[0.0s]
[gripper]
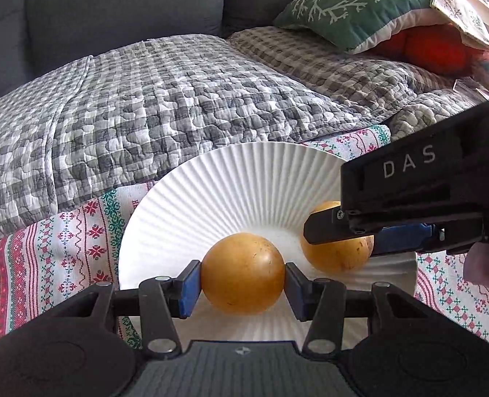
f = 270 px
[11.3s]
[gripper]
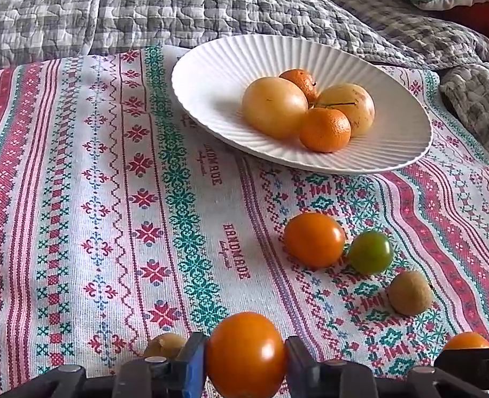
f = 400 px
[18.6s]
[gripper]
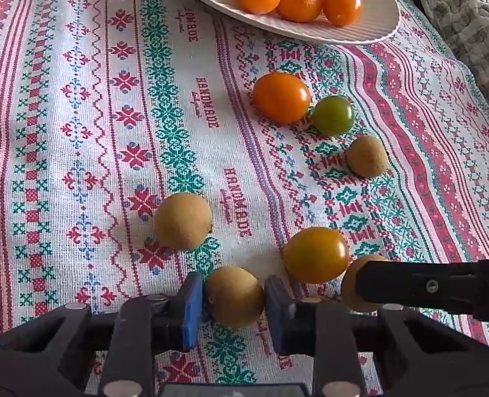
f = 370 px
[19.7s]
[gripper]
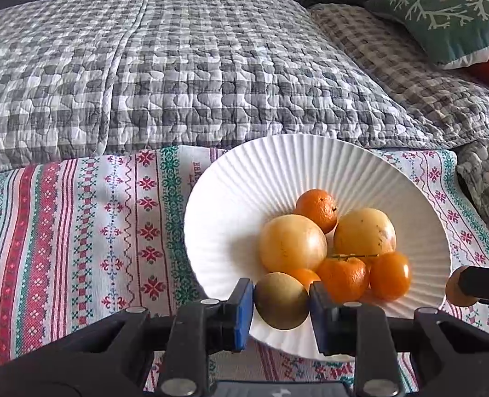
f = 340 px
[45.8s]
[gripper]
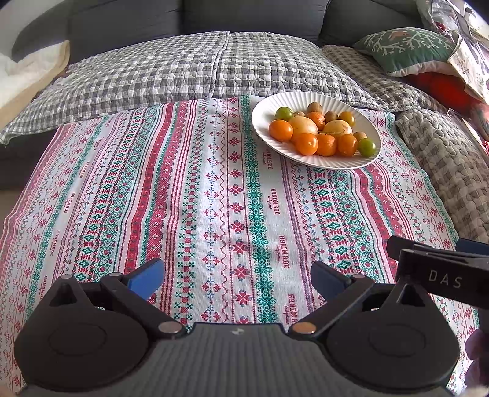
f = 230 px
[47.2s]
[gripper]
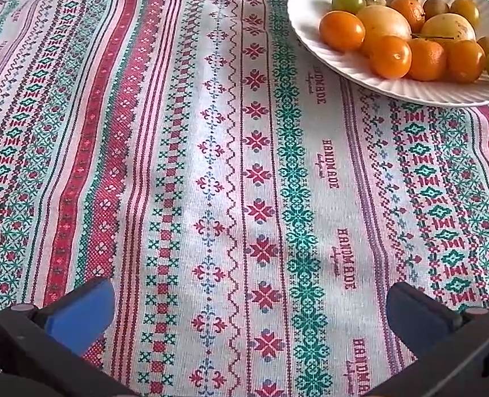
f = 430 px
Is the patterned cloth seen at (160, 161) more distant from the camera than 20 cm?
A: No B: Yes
B
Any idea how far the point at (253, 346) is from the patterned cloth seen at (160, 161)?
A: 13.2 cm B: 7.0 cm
A
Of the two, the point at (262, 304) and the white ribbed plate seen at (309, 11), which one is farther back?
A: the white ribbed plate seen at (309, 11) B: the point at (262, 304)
A
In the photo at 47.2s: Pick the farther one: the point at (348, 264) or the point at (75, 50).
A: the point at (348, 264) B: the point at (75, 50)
B
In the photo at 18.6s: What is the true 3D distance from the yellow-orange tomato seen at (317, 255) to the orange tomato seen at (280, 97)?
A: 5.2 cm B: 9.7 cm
B
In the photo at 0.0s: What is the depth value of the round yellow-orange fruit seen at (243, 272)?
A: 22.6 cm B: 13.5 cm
B
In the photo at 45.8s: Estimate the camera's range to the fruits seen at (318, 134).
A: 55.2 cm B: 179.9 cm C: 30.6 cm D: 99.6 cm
C
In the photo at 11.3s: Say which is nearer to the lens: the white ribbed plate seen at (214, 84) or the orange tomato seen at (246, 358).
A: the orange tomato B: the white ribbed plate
A
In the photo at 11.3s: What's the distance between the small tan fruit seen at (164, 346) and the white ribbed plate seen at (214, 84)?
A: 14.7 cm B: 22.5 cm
B
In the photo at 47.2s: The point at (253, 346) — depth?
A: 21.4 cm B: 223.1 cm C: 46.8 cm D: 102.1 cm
A
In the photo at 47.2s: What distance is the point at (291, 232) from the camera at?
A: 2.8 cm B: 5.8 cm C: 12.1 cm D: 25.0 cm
D
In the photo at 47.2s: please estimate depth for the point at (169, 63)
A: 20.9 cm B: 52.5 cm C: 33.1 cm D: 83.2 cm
C
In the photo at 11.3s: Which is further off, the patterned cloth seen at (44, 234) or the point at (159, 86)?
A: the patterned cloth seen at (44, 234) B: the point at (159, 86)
B
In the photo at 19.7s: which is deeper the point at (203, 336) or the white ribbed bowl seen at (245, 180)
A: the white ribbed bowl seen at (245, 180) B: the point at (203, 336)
A
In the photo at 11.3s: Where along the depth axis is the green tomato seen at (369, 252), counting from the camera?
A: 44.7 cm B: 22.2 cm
B
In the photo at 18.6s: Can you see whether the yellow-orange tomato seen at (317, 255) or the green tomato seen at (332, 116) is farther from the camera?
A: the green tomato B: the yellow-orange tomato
A
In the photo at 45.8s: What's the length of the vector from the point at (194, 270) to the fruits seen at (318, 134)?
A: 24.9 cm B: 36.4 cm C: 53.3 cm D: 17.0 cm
A
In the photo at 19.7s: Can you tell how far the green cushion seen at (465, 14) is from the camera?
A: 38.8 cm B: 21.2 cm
A
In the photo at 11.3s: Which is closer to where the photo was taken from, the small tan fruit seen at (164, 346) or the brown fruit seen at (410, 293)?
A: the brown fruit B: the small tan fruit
B
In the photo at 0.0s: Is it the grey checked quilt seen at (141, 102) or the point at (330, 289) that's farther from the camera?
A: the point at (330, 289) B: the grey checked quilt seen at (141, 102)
B
